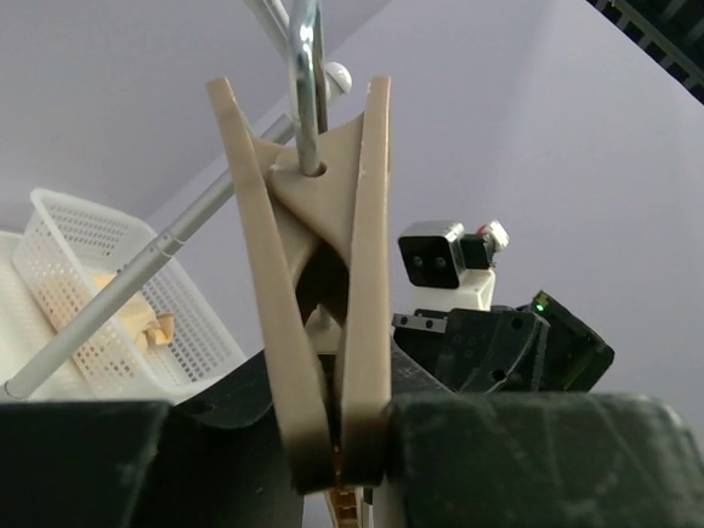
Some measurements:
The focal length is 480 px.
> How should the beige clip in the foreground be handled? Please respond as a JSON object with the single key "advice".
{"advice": "Grip the two arms evenly and squeeze gently, taking care not to pull sharply against the metal loop attached to it."}
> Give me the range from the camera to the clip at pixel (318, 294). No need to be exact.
around 0.09m
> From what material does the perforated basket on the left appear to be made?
White plastic
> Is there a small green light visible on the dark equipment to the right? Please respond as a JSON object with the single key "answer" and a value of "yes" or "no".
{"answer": "yes"}
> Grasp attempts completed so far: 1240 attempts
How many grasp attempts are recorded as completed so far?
1240 attempts
